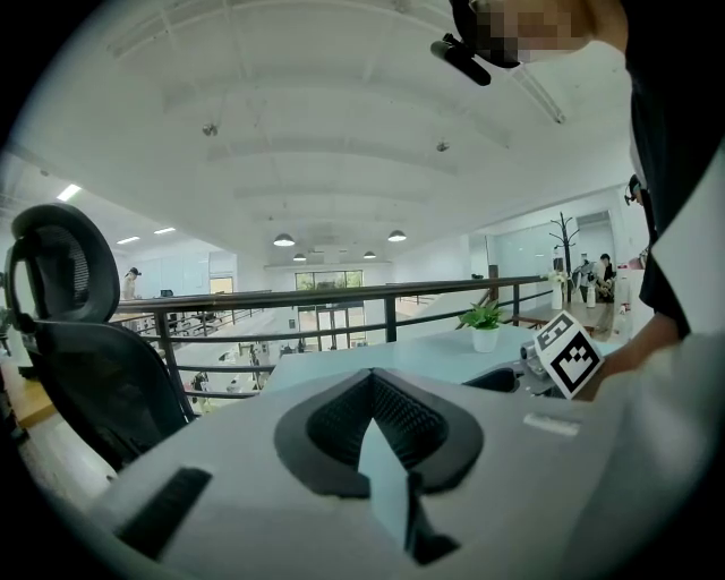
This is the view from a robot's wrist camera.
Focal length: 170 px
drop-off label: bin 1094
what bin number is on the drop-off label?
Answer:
1094
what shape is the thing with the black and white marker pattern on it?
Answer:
it looks like a cube with flat square faces.
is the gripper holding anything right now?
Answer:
nothing that i can see
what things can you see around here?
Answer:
office chair, railing, potted plant, table, coat rack, hanging lamps, people
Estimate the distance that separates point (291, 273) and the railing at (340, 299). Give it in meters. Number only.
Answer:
6.30
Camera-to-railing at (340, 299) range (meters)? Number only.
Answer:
0.90
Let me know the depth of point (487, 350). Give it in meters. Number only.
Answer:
0.55
